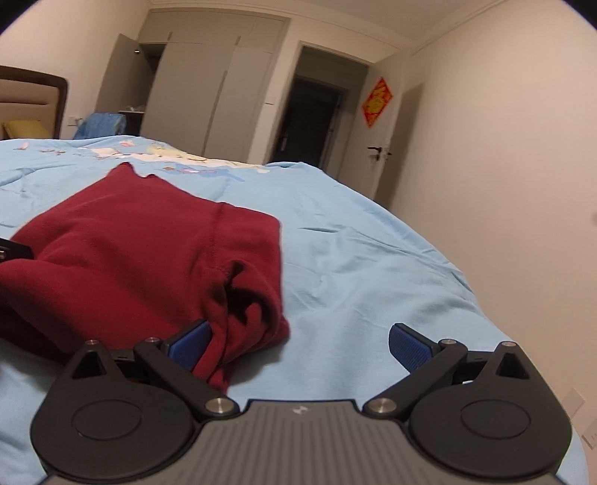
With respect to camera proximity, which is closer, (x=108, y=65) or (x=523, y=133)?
(x=523, y=133)

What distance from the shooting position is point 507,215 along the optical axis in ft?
3.688

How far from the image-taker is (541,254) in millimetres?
890

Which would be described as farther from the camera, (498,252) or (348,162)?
(348,162)

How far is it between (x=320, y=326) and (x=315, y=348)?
25 millimetres

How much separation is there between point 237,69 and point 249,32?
0.491 m

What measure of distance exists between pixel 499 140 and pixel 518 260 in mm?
708

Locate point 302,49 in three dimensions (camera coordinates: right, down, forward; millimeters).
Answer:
(-1, -2291, 2364)

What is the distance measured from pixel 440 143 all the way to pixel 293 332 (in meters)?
2.112

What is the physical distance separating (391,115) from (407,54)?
0.646 m

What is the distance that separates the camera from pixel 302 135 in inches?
156.66

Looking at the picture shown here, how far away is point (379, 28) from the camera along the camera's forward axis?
217.5 cm

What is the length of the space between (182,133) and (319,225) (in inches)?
107.82

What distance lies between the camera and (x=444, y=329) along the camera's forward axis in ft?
0.712

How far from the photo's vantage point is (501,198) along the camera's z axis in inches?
46.11

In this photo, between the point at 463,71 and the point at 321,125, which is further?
the point at 321,125

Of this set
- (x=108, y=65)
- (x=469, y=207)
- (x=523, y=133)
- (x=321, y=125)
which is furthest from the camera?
(x=321, y=125)

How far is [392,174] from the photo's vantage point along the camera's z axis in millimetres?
2489

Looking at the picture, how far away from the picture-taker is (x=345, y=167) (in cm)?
271.6

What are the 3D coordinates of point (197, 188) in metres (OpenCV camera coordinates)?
(-0.212, -0.145, 0.517)

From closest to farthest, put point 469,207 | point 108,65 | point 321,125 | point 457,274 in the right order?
1. point 457,274
2. point 469,207
3. point 108,65
4. point 321,125

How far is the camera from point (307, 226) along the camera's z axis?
422mm

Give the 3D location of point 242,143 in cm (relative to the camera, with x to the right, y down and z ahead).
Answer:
(-61.8, -120.6, 262.6)
